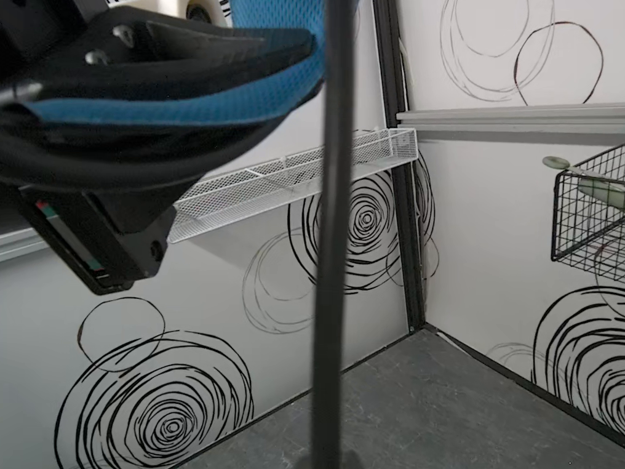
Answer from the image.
Of the spot at pixel (501, 447) and the spot at pixel (161, 342), nearest the camera position is the spot at pixel (501, 447).
Depth-wise, of the spot at pixel (245, 61) and the spot at pixel (168, 42), the nearer is the spot at pixel (245, 61).
The spot at pixel (371, 367) lies at roughly 796 millimeters from the camera.
As the crow flies, the spot at pixel (450, 245) to the spot at pixel (161, 342) is 566 millimeters.
Seen from the camera, the spot at pixel (456, 204) lies at a depth of 777 millimeters.
In this image, the depth of the spot at pixel (450, 245) is roughly 825 millimeters.
